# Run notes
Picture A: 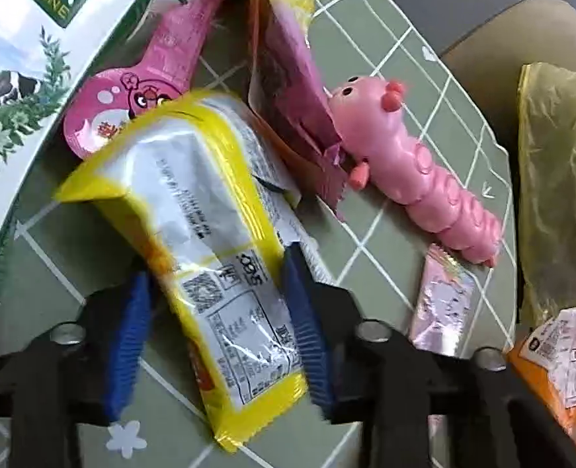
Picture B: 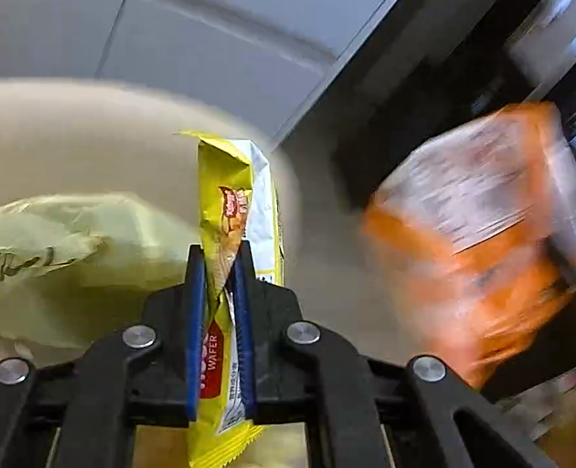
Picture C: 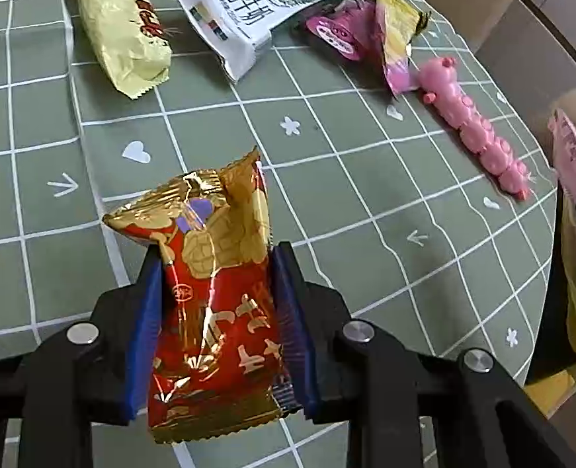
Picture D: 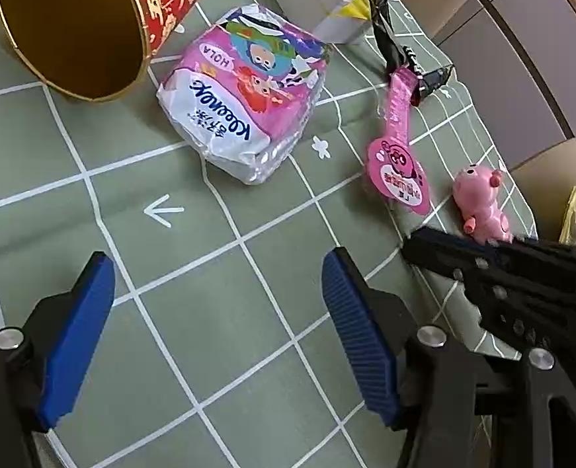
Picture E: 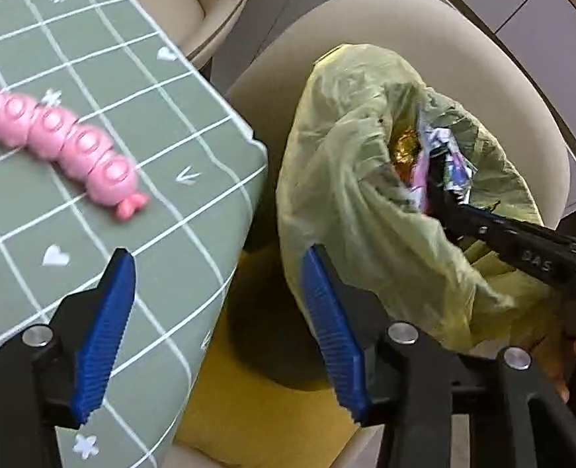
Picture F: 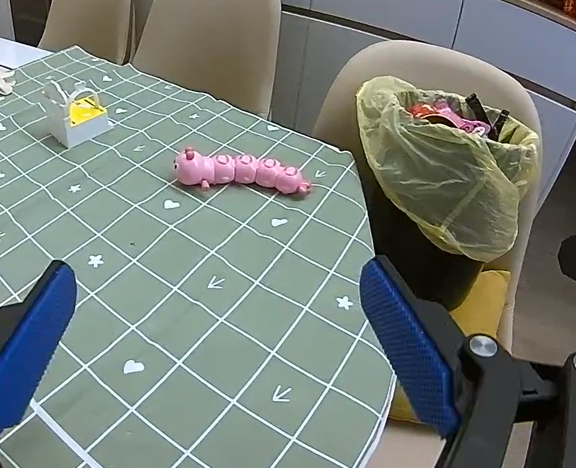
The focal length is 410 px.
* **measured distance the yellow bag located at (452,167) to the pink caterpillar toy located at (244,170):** 0.228m
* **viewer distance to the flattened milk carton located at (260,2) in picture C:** 0.251m
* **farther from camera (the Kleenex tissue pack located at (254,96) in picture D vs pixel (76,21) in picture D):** the Kleenex tissue pack located at (254,96) in picture D
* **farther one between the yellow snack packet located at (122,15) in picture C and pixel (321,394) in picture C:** the yellow snack packet located at (122,15) in picture C
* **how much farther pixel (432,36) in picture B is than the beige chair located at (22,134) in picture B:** 2.175m
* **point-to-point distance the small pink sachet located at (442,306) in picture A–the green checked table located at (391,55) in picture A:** 0.157m
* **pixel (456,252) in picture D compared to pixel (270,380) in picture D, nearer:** pixel (270,380) in picture D
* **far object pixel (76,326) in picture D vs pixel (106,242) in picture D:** pixel (106,242) in picture D
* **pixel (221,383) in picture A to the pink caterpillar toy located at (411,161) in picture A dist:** 0.126m
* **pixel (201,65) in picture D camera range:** 0.165m
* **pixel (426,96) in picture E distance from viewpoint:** 0.323m
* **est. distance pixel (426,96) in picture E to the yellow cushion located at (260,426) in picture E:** 0.382m
